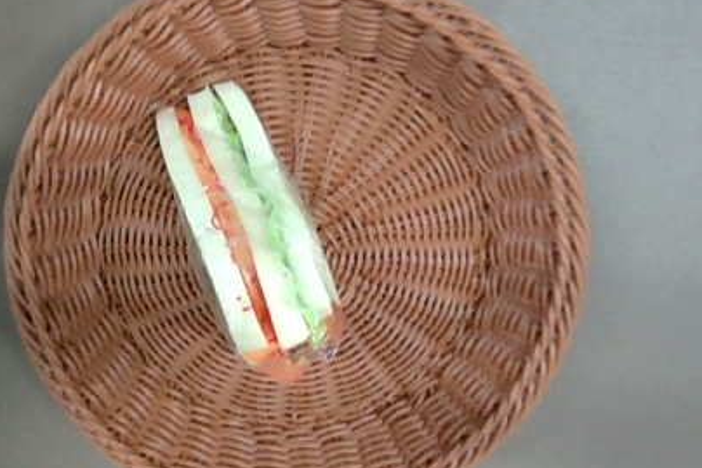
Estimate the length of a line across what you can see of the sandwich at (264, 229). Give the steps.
True span ≈ 5.2 cm
Edges: (196, 254), (305, 214)
Apparent span = √((305 − 196)² + (254 − 214)²) = 116 px
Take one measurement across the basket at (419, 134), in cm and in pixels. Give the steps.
True span ≈ 29.0 cm
Edges: (6, 239), (586, 239)
Apparent span = 586 − 6 = 580 px
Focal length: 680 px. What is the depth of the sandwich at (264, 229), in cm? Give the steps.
Distance = focal length × true span ÷ apparent span = 680 × 5.2 ÷ 116 = 30.5 cm
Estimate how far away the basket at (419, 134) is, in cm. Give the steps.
Distance = focal length × true span ÷ apparent span = 680 × 29.0 ÷ 580 = 34.0 cm
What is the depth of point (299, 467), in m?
0.389
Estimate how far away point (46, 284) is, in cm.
35.6
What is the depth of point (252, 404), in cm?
40.4
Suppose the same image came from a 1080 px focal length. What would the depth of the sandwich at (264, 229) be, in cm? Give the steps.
Distance = focal length × true span ÷ apparent span = 1080 × 5.2 ÷ 116 = 48.4 cm
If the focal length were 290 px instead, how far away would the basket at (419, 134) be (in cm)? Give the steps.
Distance = focal length × true span ÷ apparent span = 290 × 29.0 ÷ 580 = 14.5 cm
